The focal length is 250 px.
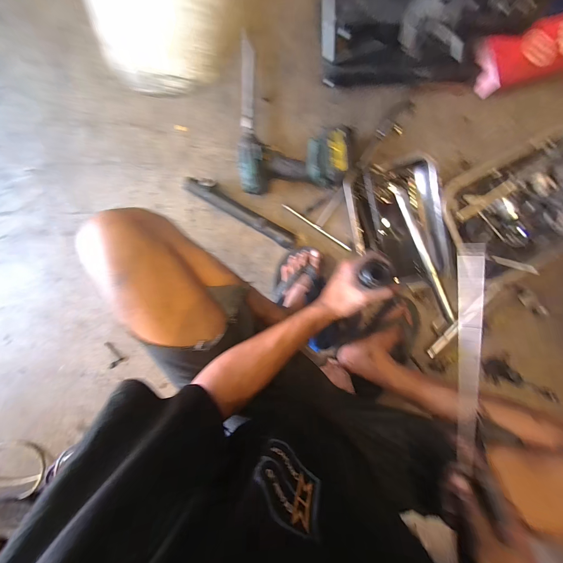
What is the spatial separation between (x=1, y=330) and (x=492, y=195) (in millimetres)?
1328

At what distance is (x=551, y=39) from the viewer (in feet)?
1.930

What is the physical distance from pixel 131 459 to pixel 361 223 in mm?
597

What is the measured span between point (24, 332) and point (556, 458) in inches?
44.81

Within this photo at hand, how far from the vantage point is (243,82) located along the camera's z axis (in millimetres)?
585

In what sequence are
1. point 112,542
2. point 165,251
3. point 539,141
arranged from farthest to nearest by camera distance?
point 539,141
point 165,251
point 112,542

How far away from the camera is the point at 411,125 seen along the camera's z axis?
63.2 cm

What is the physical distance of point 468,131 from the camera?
66.5 cm

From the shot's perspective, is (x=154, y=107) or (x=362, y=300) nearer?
(x=362, y=300)

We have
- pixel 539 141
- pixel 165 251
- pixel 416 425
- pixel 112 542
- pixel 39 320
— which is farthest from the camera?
pixel 39 320

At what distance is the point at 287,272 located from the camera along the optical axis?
61.8 cm

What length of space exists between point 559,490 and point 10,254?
3.910 feet

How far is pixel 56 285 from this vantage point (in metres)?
0.673

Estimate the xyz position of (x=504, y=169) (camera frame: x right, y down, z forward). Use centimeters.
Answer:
(55.7, -28.0, 61.5)

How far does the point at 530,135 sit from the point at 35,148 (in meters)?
1.224

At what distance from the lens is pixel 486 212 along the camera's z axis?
0.614 metres

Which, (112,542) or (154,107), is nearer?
(112,542)

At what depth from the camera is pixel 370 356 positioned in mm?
567

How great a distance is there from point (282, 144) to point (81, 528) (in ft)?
2.233

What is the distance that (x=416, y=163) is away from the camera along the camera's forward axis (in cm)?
60.3

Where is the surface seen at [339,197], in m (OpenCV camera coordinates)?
(0.147, -0.210, 0.618)

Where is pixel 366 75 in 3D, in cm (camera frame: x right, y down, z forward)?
(20.7, -50.4, 60.2)

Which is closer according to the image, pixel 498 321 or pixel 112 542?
pixel 112 542
